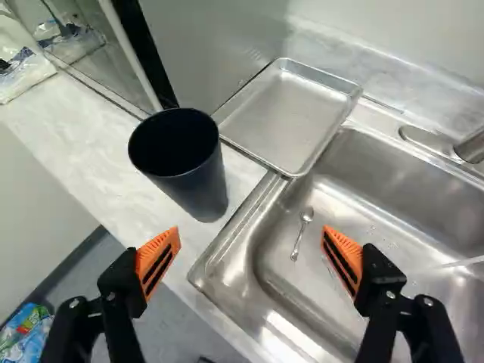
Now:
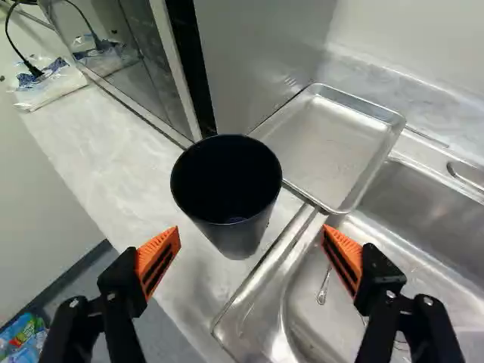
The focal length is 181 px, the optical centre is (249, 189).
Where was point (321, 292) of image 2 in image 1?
[293, 251]
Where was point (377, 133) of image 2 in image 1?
[337, 103]
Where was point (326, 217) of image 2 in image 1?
[287, 181]
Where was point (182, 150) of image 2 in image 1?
hidden
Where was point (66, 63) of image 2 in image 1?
[32, 53]
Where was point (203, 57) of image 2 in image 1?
[152, 39]
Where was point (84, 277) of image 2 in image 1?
[83, 264]
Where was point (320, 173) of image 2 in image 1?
[282, 144]
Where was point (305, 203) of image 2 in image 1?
[269, 170]
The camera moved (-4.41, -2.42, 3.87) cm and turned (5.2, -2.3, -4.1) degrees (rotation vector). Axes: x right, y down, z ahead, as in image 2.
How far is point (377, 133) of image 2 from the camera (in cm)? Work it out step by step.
In image 1: (337, 103)
Lens distortion: small
With the camera's turn undone = (337, 103) rotated by (-5.2, 2.3, 4.1) degrees = (348, 127)
Disparity in x = 348 - 377 = -29 px
Pixels from centre = 348 - 249 = 99 px
Depth = (focal length * move right - pixels from centre * move ahead) / disparity = (181 * (-4.41) - 99 * 3.87) / (-29) = (-798.21 - 383.13) / (-29) = -1181.34 / (-29) = 40.7 cm
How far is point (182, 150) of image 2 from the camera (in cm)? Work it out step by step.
In image 1: hidden, so can't triangulate
Depth ~ 37.4 cm
